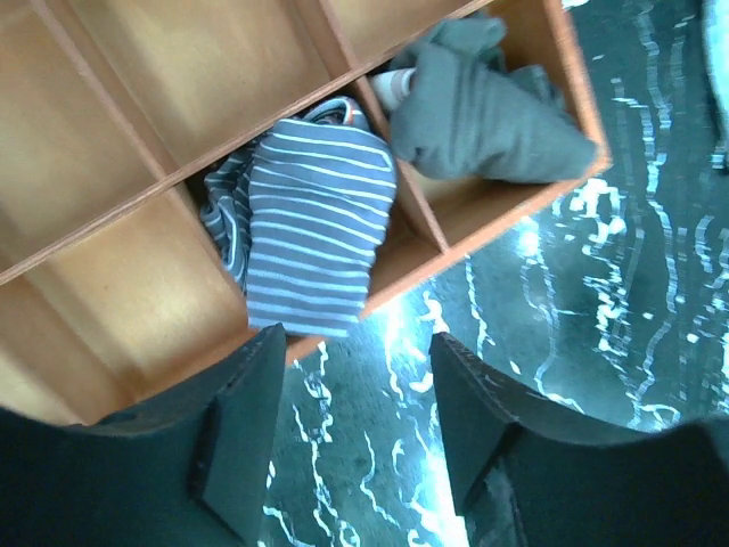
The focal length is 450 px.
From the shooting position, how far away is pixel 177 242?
0.21 meters

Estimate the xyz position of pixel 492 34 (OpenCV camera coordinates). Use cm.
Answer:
(5.0, -9.6, 17.5)

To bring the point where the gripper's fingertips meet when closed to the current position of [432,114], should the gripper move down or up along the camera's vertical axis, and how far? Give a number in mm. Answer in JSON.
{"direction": "up", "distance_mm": 78}

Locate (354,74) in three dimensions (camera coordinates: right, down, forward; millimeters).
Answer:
(-4, -76, 166)

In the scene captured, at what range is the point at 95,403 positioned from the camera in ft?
0.64

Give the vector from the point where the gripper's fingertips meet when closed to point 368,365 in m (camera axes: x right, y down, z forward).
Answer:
(0.003, 0.031, 0.108)

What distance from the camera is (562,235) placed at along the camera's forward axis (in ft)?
0.87

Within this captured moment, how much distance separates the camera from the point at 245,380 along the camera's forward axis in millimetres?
100

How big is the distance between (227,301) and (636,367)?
280 mm

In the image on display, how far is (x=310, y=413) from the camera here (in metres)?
0.26

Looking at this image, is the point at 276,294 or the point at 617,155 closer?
the point at 276,294

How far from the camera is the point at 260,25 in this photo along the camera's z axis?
0.19 meters

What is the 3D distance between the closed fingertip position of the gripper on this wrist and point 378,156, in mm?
69

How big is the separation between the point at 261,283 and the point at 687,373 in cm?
32.5

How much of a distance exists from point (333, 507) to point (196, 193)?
210 millimetres

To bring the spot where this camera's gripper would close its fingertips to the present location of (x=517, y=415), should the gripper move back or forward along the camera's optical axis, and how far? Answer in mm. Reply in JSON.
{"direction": "back", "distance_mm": 74}

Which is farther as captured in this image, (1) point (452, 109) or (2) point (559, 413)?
(1) point (452, 109)

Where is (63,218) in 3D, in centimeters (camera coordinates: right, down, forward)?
(-13.4, -2.6, 19.4)

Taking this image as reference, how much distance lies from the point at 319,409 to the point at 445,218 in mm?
131

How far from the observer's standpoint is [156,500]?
0.202ft

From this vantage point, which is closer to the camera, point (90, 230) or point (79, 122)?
point (90, 230)

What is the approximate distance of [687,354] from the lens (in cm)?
32.0

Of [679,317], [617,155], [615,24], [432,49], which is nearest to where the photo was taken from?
[432,49]

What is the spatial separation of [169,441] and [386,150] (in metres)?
0.14

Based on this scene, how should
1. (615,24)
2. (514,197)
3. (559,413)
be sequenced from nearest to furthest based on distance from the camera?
(559,413) → (514,197) → (615,24)

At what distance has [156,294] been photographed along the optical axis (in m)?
0.21

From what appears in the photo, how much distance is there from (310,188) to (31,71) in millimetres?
123
